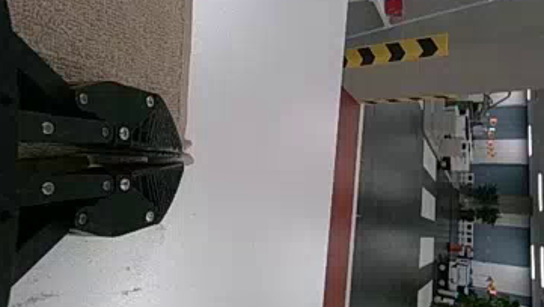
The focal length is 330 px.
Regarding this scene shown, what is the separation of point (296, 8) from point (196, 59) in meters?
0.165

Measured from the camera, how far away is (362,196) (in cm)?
306.9

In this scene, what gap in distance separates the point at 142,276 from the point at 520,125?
552.79 inches

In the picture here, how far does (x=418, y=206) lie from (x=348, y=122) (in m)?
3.593

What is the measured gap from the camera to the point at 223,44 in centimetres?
25.3

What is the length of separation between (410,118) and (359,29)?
3.277m

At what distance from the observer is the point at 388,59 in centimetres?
205.4

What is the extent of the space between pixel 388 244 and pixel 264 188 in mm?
3971

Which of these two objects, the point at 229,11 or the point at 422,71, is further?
the point at 422,71

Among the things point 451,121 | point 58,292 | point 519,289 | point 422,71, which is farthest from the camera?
point 519,289

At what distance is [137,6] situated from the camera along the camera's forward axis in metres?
0.192

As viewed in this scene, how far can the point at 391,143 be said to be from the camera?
12.953 ft

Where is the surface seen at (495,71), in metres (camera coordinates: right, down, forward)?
(1.439, -0.531, 2.017)

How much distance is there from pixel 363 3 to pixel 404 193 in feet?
10.462

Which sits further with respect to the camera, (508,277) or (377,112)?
(508,277)

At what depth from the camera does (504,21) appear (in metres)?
1.678

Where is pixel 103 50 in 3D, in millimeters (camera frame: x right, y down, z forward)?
(-88, -54, 175)

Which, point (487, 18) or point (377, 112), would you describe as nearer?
point (487, 18)

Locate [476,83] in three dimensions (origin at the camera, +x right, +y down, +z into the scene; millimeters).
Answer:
(1434, -491, 2195)

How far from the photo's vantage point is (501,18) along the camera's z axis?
1686 millimetres

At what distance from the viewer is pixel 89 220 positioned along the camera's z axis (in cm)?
14.9

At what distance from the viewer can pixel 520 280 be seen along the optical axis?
433.78 inches

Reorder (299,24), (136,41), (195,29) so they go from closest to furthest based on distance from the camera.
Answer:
(136,41), (195,29), (299,24)
